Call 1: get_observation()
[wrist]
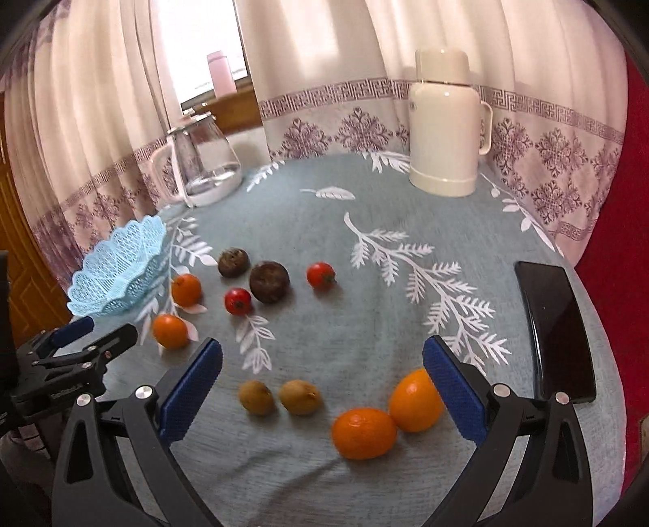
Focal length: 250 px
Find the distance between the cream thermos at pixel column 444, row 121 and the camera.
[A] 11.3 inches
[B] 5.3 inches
[A] 11.3 inches
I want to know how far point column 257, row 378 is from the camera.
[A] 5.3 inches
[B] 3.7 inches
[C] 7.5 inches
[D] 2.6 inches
[C] 7.5 inches
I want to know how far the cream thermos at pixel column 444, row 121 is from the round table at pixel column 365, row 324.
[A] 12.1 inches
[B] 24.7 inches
[A] 12.1 inches
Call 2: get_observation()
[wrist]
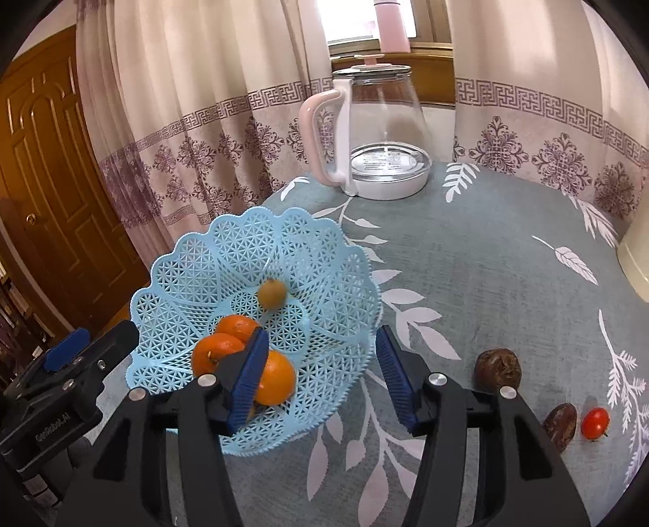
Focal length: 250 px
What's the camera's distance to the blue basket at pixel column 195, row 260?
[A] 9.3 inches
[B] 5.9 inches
[A] 9.3 inches
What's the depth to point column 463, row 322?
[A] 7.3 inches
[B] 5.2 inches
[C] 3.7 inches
[A] 7.3 inches
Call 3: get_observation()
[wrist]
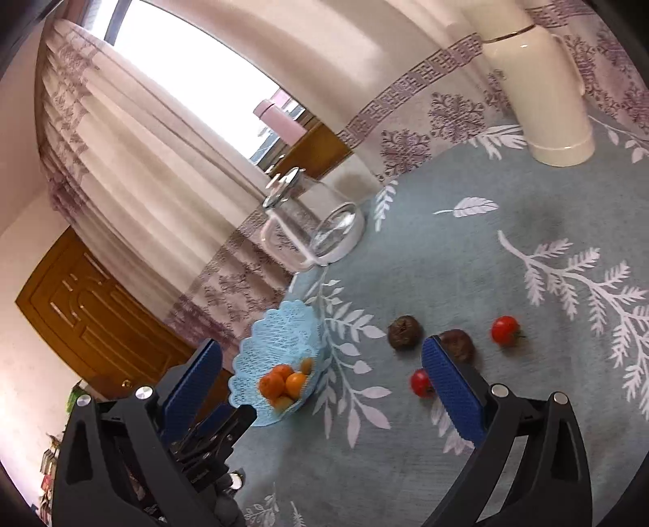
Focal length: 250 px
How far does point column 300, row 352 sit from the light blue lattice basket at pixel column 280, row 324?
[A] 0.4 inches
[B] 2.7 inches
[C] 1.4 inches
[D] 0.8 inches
[B] 2.7 inches
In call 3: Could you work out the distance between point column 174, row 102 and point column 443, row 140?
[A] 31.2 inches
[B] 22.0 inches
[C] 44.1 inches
[A] 31.2 inches
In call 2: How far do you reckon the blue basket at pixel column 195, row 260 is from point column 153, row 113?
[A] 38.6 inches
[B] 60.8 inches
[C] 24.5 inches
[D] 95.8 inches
[A] 38.6 inches
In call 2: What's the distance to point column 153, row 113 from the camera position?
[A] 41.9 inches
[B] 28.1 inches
[B] 28.1 inches
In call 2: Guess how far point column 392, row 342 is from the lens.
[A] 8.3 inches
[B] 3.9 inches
[B] 3.9 inches
